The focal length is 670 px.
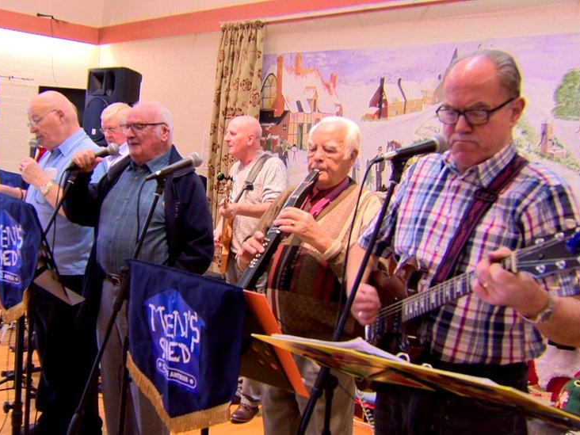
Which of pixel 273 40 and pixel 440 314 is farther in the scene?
pixel 273 40

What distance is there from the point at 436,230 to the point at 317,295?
771 mm

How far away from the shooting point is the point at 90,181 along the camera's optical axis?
3657mm

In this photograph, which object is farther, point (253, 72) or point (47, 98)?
point (253, 72)

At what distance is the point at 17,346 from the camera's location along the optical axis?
309 cm

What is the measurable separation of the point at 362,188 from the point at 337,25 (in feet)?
14.3

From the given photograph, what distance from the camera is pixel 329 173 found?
8.72 feet

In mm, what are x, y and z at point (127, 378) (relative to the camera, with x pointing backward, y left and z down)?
(-2459, 595, 590)

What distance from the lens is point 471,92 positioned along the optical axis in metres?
1.75

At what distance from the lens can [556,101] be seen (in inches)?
188

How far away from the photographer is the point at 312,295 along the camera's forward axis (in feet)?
8.23

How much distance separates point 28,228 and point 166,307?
102 centimetres

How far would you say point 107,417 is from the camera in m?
3.14

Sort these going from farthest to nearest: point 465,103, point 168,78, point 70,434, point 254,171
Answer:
point 168,78 → point 254,171 → point 70,434 → point 465,103

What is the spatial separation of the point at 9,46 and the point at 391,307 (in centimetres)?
813

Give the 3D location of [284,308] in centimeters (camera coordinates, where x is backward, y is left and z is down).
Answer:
(-256, 2, 34)

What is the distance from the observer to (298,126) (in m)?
6.58

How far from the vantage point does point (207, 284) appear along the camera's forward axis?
2.01 m

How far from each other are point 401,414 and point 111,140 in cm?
386

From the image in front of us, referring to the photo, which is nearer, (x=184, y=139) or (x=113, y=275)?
(x=113, y=275)

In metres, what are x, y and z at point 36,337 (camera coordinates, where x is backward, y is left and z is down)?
(-3.63, 1.38, 0.65)

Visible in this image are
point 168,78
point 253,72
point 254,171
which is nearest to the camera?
point 254,171

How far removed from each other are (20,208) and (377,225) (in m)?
1.72
